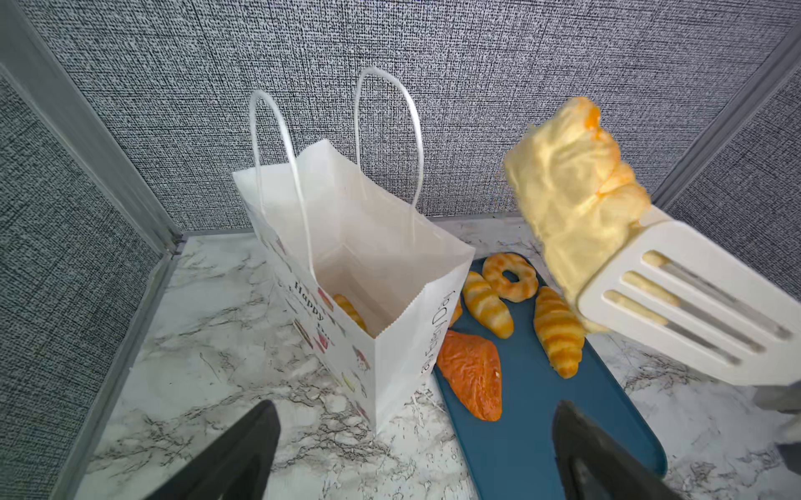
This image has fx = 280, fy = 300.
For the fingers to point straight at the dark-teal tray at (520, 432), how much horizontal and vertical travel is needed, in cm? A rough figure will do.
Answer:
15 right and 29 down
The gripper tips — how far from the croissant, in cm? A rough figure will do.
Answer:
42
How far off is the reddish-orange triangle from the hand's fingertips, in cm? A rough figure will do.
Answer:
33
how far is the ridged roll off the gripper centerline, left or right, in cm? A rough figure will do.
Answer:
13 right
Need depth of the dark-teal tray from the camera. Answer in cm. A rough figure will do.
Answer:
39
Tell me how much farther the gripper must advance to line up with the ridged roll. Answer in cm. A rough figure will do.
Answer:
32
